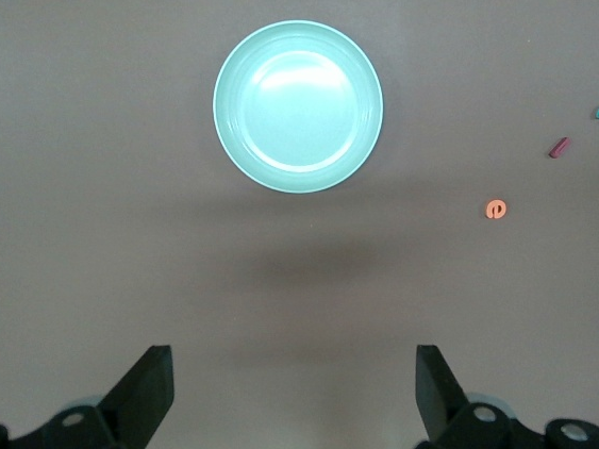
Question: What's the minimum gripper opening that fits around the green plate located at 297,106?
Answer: Just about 20 cm.

